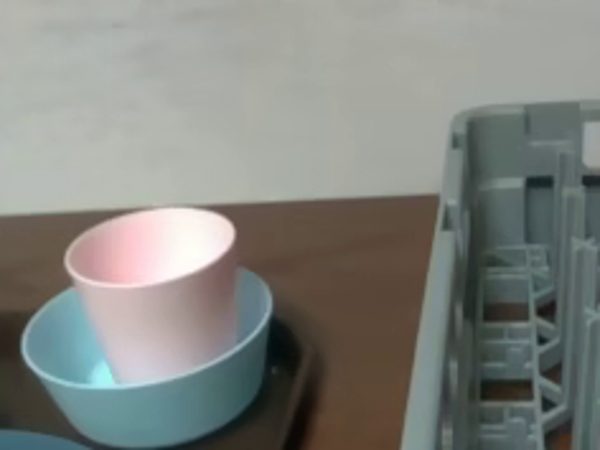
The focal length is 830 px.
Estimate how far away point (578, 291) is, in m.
0.332
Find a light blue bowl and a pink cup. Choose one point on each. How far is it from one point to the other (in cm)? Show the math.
Light blue bowl: pixel (161, 413), depth ≈ 36.1 cm
Pink cup: pixel (138, 301), depth ≈ 34.2 cm
Difference in the image plane ≈ 4.9 cm
Depth difference = 36.1 − 34.2 = 1.9 cm
Distance = √(difference in the image plane² + depth difference²) = √(4.9² + 1.9²) = 5.3 cm
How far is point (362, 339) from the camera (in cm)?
45.0
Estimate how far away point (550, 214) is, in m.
0.479
